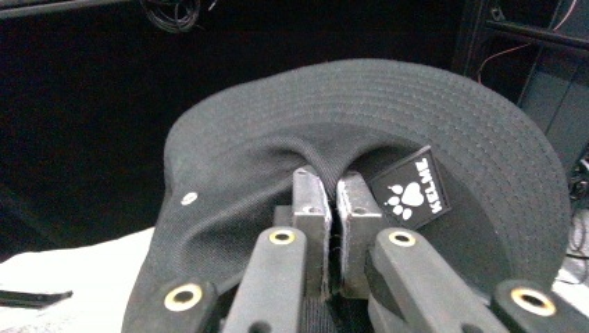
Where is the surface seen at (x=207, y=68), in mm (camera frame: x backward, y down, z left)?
(-949, -308, 272)

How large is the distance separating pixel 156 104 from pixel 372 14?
0.773 meters

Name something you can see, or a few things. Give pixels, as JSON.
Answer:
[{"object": "hat", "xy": [361, 117]}]

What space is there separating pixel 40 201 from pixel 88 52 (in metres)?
0.573

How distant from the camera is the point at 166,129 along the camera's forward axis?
1.021m

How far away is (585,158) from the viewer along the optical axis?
1009 millimetres

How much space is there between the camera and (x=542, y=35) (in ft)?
3.091

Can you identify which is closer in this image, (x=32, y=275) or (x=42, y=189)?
(x=42, y=189)

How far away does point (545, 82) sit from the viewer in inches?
39.33

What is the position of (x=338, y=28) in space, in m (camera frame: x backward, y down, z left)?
(-1.005, -0.460, -0.148)

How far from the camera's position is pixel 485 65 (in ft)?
3.780

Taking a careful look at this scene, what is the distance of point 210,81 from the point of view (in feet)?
3.197

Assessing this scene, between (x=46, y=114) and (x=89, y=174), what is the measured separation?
9.22 inches

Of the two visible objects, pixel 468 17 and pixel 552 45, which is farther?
pixel 468 17

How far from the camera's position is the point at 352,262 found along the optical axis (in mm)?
82

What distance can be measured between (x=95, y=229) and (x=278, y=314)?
137.7 cm

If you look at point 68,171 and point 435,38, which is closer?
point 68,171

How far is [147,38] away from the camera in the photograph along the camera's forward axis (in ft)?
2.768
